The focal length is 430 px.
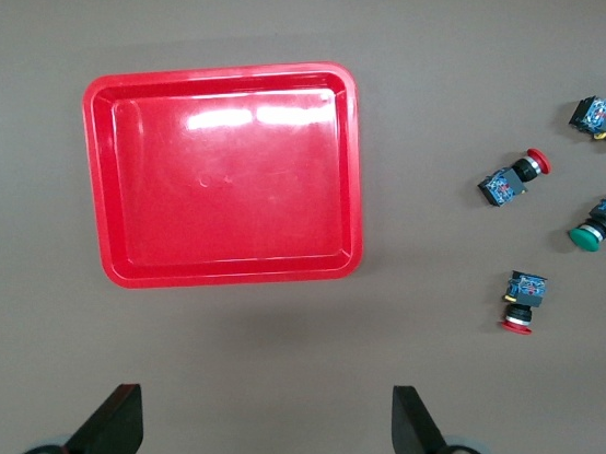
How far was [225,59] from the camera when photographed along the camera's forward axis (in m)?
0.530

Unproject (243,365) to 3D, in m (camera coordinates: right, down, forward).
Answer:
(-0.083, 0.192, 0.580)

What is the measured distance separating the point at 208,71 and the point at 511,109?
1.247 feet

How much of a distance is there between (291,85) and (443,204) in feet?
0.806

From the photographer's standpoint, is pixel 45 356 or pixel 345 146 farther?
pixel 45 356

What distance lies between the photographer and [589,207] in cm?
55.6

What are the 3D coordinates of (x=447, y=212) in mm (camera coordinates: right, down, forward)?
(189, -18, 555)

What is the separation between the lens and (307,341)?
1.889 feet

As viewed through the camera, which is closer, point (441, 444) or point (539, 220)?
point (441, 444)

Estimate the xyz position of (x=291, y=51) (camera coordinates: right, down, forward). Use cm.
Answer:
(-1.4, -21.8, 52.9)

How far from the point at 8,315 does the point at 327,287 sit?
0.441 m

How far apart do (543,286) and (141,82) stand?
1.836 feet

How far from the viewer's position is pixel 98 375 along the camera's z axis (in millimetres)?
581

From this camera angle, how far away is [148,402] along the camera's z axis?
58.6 cm

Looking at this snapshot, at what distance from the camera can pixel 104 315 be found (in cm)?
57.1

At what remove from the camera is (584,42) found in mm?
530

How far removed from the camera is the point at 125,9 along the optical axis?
523 mm

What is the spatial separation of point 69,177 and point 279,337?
13.75 inches

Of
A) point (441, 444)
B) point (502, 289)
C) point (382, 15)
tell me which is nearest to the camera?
point (441, 444)

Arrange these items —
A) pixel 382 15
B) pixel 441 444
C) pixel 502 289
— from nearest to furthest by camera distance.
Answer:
pixel 441 444, pixel 382 15, pixel 502 289

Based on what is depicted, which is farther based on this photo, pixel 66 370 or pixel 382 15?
pixel 66 370

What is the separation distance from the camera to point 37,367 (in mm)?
580

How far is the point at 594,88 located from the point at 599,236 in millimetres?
187
